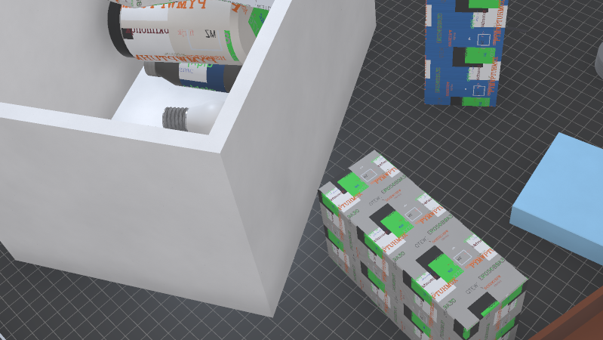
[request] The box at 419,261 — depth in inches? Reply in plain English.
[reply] Maybe 20.9 in.
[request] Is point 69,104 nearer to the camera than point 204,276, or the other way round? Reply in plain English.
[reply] Pretty sure it's point 204,276.
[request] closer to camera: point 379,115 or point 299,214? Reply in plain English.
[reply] That's point 299,214.
